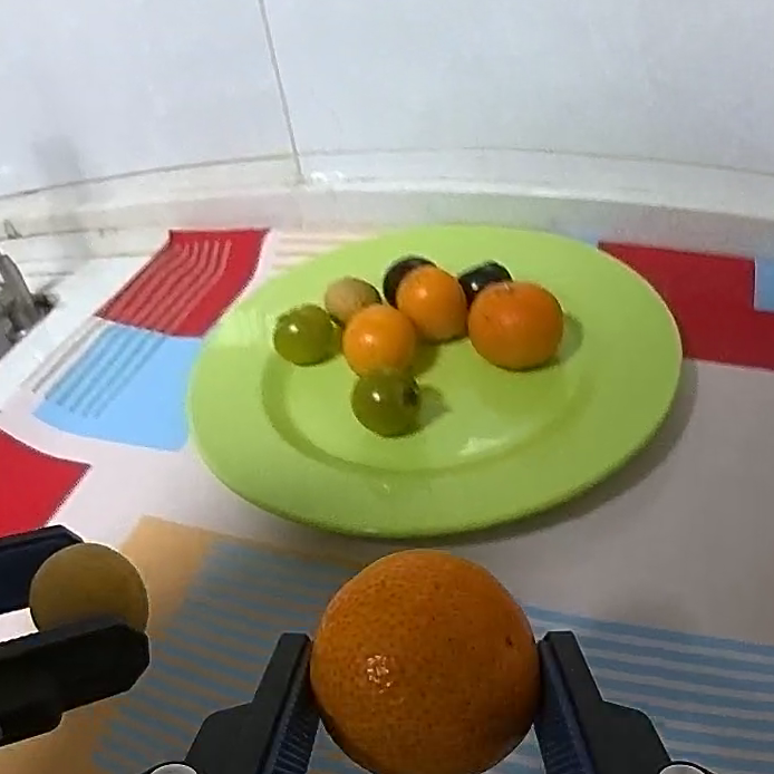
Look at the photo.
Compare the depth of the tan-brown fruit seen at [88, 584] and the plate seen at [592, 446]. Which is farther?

plate

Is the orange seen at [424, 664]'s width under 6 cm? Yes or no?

Yes

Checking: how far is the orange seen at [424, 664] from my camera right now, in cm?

10

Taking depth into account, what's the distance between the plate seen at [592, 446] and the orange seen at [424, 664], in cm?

16

